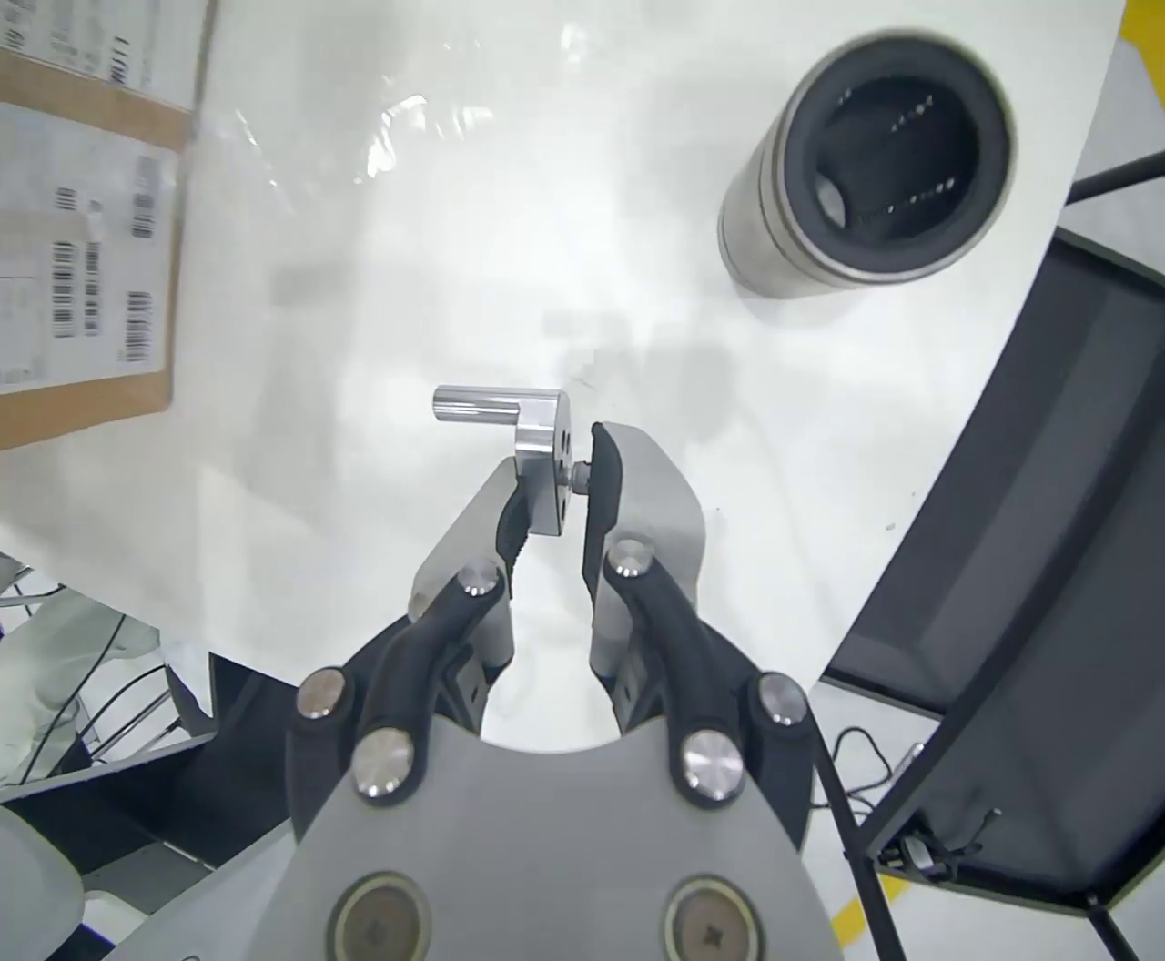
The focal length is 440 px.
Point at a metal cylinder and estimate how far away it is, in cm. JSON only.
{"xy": [879, 175], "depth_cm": 11.0}
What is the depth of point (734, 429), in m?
0.173
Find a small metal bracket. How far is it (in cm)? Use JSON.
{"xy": [540, 415], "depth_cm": 11.3}
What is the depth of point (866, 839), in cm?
44.0
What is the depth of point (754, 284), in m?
0.147
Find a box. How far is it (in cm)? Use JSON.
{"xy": [119, 261], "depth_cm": 17.2}
